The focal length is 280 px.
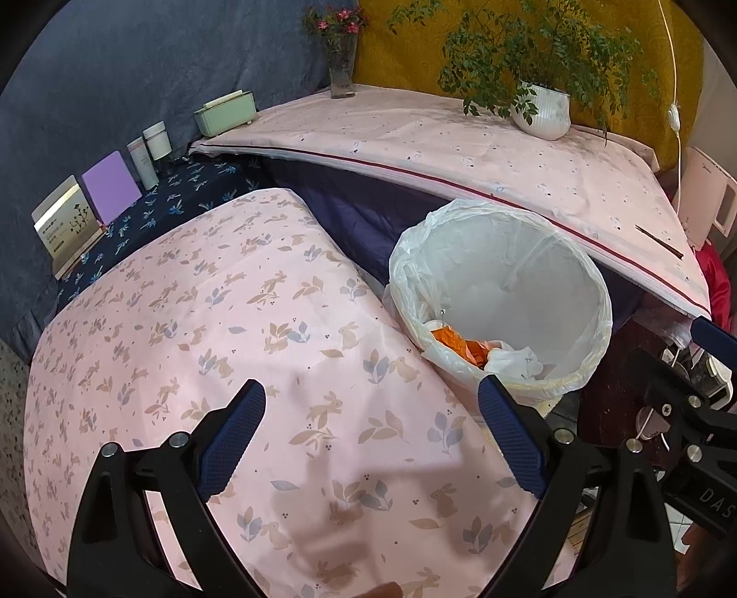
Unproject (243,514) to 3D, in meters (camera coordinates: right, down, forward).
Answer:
(-0.094, 0.161, 0.150)

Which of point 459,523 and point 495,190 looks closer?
point 459,523

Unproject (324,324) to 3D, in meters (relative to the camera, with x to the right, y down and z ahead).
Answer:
(-0.041, 0.024, 0.257)

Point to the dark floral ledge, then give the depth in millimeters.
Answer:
[184,188], 630 millimeters

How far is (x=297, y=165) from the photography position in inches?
28.31

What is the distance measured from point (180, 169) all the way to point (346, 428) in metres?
1.015

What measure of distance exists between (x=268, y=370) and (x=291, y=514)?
0.409ft

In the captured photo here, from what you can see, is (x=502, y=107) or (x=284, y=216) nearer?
(x=284, y=216)

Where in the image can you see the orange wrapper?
(456, 343)

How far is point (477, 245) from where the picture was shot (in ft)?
1.225

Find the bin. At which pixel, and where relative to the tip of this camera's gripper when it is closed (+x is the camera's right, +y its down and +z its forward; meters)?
(506, 276), offset (0.207, -0.069, 0.262)

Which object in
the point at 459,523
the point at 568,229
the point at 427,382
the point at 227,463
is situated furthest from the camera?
the point at 568,229

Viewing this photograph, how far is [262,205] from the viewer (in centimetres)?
42.2

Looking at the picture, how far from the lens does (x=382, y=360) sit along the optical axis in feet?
0.741

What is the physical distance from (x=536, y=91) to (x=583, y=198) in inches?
13.73

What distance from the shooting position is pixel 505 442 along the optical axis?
0.082 meters

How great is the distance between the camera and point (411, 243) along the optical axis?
0.289 m

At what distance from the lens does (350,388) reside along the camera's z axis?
8.53 inches

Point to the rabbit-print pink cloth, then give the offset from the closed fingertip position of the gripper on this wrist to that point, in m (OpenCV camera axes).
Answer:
[230, 345], offset (-0.135, 0.011, 0.120)

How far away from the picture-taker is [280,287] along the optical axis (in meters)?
0.294

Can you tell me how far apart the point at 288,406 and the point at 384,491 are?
10.0 cm
